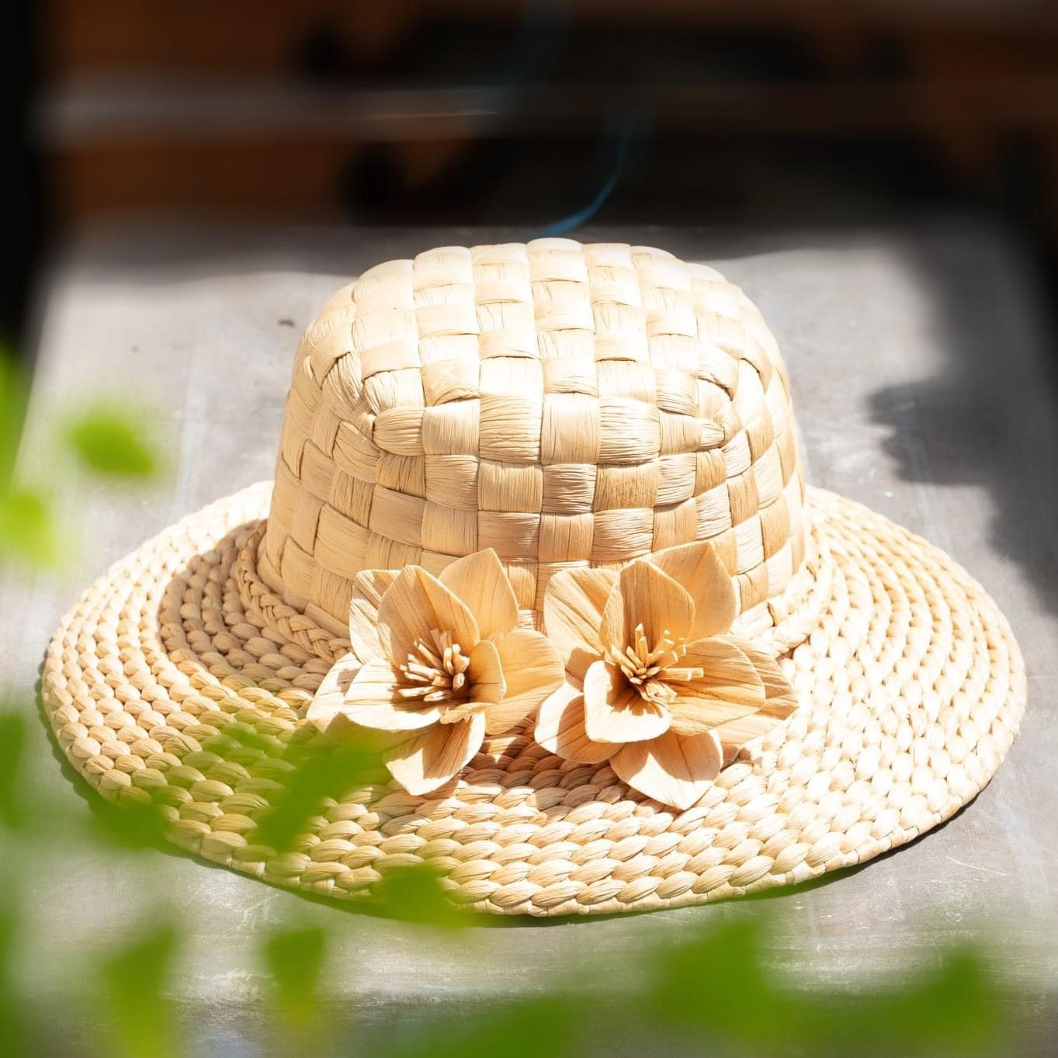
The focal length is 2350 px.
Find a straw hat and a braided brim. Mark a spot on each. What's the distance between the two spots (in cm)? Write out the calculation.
Straw hat: pixel (539, 609), depth ≈ 86.4 cm
Braided brim: pixel (524, 803), depth ≈ 84.8 cm
Difference across the image ≈ 7.0 cm
Depth difference = 86.4 - 84.8 = 1.6 cm
Straight-line distance = sqrt(difference across the image^2 + depth difference^2) = sqrt(7.0^2 + 1.6^2) = 7.2 cm
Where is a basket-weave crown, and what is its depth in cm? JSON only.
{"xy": [535, 421], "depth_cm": 84.1}
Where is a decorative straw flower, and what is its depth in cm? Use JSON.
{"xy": [656, 674], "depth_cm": 85.5}
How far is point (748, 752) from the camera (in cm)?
87.3
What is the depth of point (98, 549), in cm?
105.1
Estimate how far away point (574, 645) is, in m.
0.857
